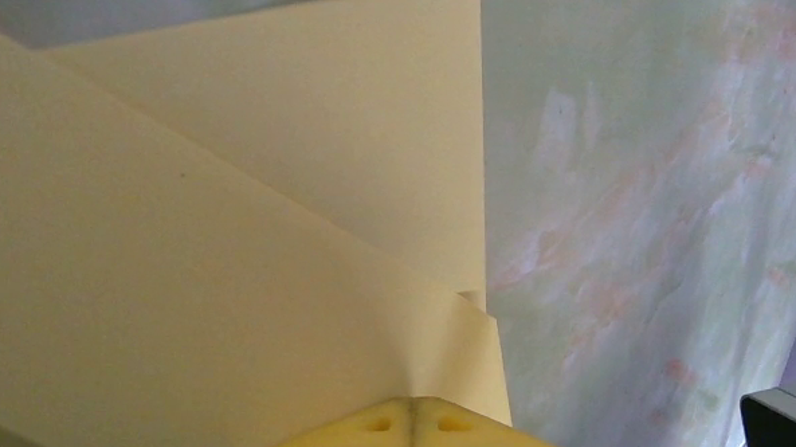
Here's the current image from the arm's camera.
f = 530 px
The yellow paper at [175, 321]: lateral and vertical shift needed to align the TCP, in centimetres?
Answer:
2.6cm to the left / 3.5cm up
